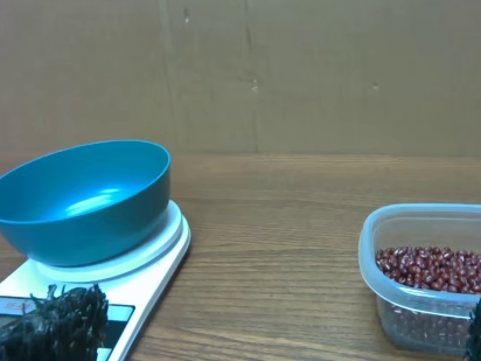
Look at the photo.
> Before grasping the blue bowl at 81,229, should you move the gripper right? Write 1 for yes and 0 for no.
0
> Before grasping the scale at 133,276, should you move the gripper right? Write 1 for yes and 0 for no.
0
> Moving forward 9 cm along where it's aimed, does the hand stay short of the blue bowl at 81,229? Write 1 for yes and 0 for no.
1
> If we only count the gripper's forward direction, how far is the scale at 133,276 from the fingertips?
That'd be 20.1 cm.
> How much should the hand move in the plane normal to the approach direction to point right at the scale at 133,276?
The in-plane displacement from the gripper axis to the scale at 133,276 amounts to 14.7 cm to the left and 16.0 cm down.
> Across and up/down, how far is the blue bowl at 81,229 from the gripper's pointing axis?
Move 17.2 cm to the left and 9.9 cm down.
